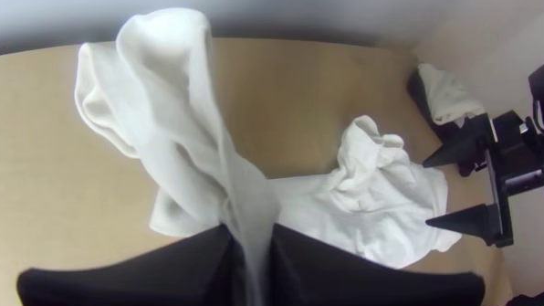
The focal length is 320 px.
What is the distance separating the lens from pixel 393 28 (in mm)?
848

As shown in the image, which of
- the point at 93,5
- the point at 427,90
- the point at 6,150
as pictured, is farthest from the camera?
the point at 427,90

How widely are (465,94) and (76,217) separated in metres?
0.748

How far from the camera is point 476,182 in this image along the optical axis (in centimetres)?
69.7

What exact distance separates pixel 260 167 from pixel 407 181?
21.9 cm

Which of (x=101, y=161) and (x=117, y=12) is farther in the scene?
(x=117, y=12)

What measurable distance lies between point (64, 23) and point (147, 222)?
13.78 inches

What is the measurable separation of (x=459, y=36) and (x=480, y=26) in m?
0.105

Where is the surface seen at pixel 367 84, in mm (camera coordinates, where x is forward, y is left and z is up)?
(589, -188, 133)

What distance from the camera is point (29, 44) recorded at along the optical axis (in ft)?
1.229

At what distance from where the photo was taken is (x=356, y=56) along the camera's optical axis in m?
0.615

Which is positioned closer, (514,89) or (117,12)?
(117,12)

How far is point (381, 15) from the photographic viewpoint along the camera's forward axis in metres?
0.753

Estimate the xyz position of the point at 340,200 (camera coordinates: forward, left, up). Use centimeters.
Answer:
(39.9, -9.0, -6.1)

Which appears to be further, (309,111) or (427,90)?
(427,90)

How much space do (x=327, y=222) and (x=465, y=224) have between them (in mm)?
164

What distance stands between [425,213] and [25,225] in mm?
484

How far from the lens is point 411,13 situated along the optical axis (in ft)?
2.609

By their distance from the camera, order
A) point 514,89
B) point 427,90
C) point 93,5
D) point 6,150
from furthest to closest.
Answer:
point 514,89
point 427,90
point 93,5
point 6,150

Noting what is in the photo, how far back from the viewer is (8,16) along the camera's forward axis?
1.009ft

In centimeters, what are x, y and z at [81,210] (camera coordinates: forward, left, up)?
(25.9, 18.2, -5.6)

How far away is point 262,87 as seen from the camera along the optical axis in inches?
17.43

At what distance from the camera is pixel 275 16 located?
23.80 inches
